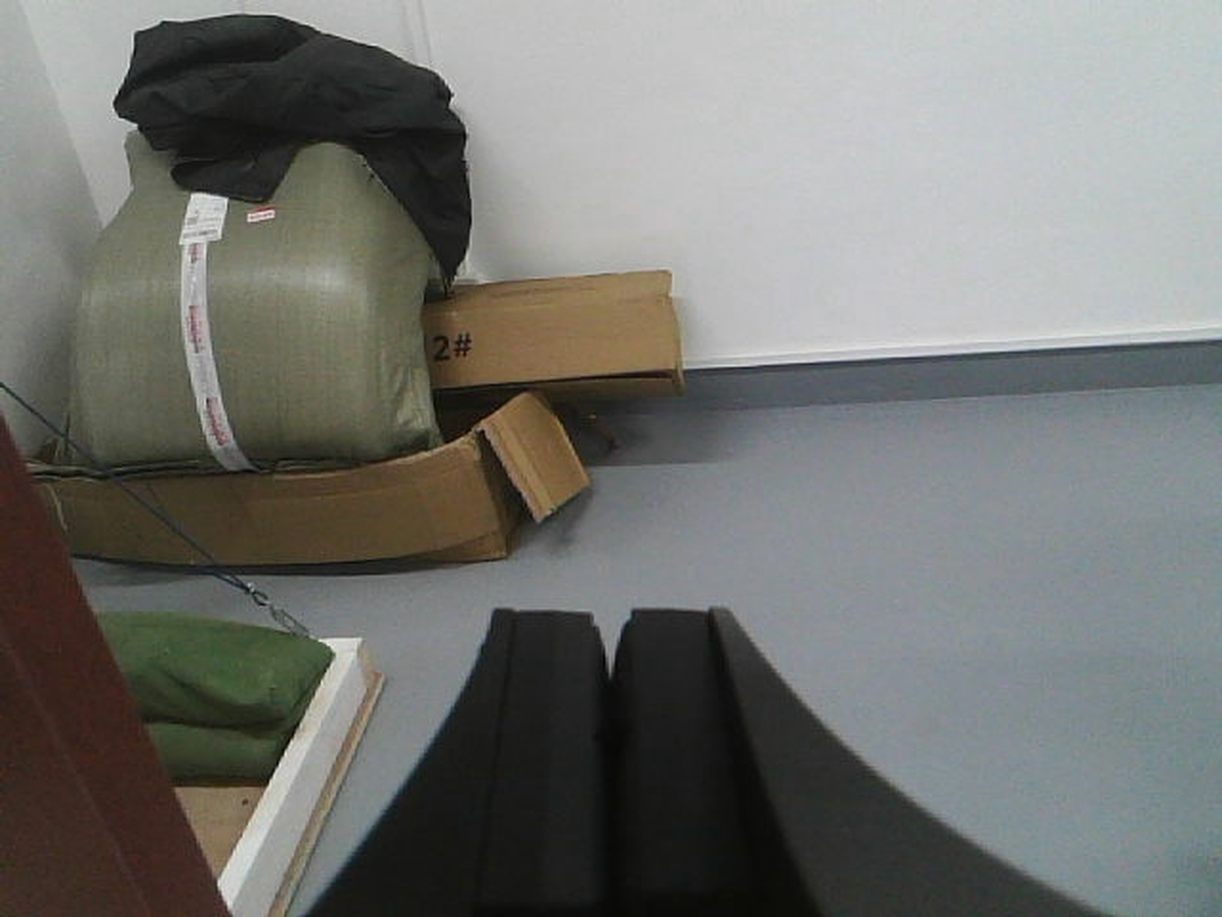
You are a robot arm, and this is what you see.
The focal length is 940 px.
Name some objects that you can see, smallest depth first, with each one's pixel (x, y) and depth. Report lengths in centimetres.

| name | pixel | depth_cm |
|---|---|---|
| white wooden tray | [260, 841] | 112.4 |
| green folded fabric | [178, 667] | 126.5 |
| green folded fabric | [188, 751] | 128.0 |
| green wrapped bale | [316, 291] | 156.7 |
| black jacket | [235, 98] | 162.1 |
| brown cardboard box | [461, 499] | 165.4 |
| brown cardboard box | [583, 335] | 179.7 |

